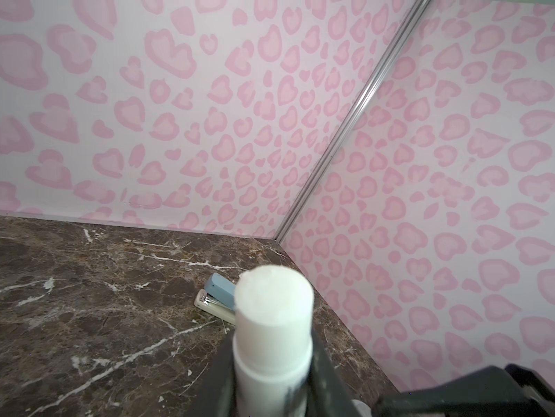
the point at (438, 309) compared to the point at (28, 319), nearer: point at (28, 319)
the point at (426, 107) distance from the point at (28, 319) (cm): 99
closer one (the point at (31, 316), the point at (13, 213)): point at (31, 316)
